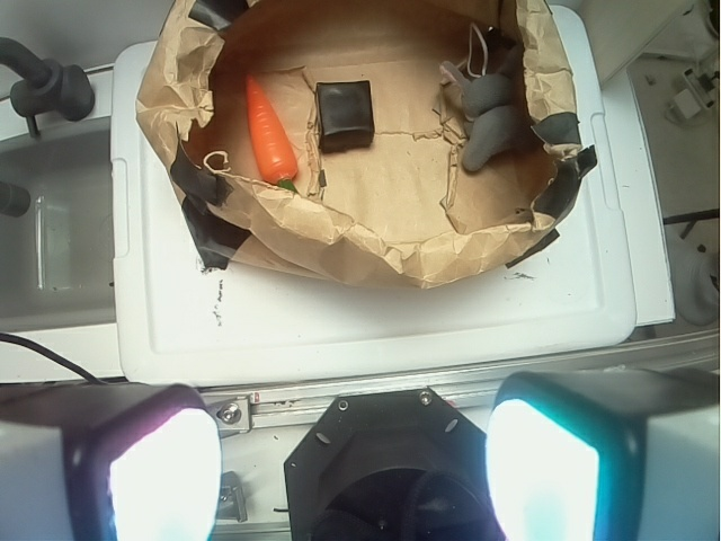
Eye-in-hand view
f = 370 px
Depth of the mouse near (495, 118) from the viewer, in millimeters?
262 mm.

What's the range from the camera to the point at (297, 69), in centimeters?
30 cm.

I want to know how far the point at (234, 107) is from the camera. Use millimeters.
294 mm.

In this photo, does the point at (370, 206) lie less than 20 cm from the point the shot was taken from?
No.

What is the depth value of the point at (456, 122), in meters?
0.29 m.

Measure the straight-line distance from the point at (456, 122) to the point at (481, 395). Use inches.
9 in.

